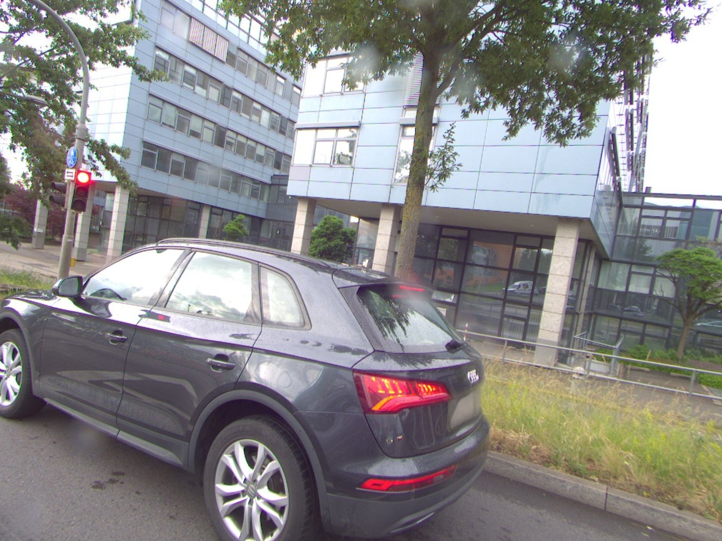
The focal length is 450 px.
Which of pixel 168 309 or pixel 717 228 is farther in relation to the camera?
pixel 717 228

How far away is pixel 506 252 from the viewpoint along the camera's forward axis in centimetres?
2330

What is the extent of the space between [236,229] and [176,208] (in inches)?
408

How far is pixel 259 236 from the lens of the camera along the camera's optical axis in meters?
44.5

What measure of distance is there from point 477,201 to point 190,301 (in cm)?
1597

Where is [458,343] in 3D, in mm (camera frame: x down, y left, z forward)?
(461, -631, 2917)

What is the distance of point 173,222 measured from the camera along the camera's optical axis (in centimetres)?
3774

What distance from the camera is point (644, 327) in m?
27.7

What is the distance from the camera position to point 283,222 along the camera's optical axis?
4306cm

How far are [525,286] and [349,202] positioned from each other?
383 inches

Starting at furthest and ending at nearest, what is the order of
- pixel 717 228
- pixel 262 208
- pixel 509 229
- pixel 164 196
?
pixel 262 208
pixel 164 196
pixel 717 228
pixel 509 229

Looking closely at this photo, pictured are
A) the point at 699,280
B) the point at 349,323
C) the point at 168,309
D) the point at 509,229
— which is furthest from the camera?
the point at 509,229

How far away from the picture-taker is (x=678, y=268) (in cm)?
1859

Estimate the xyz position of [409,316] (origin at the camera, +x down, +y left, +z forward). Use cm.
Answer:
(34, -36, 340)

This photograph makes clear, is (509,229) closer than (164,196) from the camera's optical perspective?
Yes

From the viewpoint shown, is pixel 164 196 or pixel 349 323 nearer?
pixel 349 323

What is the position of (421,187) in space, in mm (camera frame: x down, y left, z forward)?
(-1115, -841, 6306)

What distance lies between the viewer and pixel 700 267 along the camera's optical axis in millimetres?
18077

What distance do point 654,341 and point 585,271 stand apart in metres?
8.86

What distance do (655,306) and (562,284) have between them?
15.1m

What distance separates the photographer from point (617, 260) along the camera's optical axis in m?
28.5

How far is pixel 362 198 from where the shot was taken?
20.5 m

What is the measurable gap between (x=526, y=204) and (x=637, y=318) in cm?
1622
